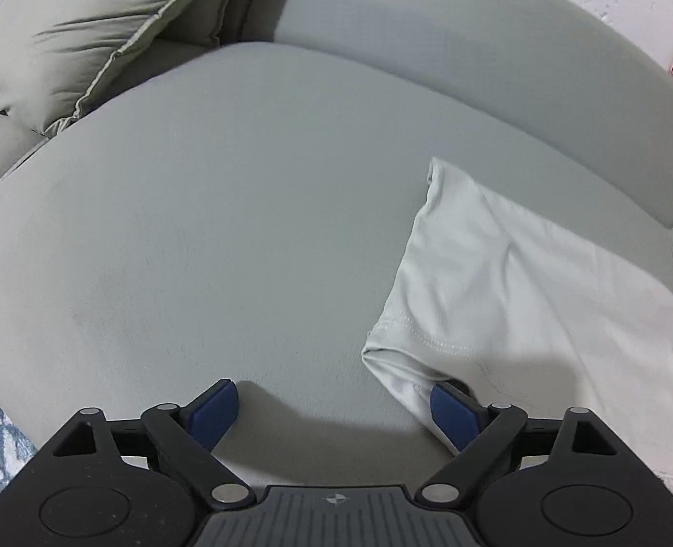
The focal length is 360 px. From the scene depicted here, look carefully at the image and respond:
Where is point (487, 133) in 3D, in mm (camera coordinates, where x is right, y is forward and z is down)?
(193, 410, -184)

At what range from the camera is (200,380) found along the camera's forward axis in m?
0.172

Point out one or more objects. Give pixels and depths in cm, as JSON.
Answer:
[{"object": "pale shirt", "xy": [528, 276], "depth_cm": 25.6}, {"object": "sofa", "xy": [214, 213], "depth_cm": 24.7}]

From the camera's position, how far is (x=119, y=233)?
223mm

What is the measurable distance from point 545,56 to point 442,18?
166 millimetres

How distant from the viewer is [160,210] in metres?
0.242

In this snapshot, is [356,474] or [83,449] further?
[356,474]

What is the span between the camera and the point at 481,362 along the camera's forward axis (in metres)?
0.199

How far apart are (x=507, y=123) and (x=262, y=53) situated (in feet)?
1.254

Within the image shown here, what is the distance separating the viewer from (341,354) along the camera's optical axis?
195 mm

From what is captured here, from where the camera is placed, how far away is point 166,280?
206 millimetres

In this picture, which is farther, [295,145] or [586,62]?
[586,62]

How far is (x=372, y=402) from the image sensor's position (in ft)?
0.590

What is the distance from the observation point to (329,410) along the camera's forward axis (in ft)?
0.571

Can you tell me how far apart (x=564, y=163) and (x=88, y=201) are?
56.5 centimetres

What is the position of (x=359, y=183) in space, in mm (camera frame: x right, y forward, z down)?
(19, 293, -76)

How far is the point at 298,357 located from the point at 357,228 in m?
0.111

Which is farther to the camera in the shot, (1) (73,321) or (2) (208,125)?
(2) (208,125)
